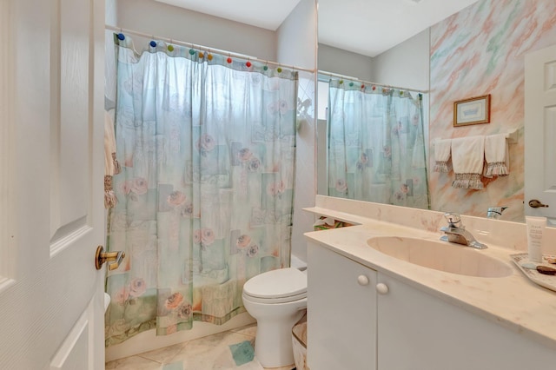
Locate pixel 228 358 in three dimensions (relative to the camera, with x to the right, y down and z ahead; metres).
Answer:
(-0.31, 1.10, 1.53)

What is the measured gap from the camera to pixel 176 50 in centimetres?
156

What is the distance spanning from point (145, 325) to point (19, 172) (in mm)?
1605

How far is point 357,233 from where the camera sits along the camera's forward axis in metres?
1.04

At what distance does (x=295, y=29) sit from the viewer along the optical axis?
2.05m

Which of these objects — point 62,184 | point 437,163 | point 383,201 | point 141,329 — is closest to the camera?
point 62,184

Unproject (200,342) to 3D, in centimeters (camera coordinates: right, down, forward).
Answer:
(-54, 110, 168)

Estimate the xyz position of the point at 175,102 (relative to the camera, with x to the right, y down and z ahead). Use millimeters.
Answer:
(-655, -527, 1549)

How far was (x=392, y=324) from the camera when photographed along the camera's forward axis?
658mm

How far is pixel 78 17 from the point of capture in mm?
527

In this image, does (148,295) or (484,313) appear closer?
(484,313)

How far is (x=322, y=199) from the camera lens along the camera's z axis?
1727 millimetres

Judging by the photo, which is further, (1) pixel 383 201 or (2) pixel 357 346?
(1) pixel 383 201

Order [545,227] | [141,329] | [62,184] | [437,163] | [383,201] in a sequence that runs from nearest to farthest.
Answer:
[62,184], [545,227], [437,163], [383,201], [141,329]

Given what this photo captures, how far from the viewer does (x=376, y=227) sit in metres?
1.16

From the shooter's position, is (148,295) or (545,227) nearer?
(545,227)

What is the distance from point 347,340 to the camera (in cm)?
81

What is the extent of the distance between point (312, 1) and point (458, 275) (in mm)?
2033

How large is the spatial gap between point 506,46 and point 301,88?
4.14 ft

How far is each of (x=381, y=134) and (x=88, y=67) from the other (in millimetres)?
1357

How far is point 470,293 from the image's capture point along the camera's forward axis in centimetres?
54

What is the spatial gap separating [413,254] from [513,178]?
0.43 m

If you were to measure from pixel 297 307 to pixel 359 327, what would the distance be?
74 centimetres
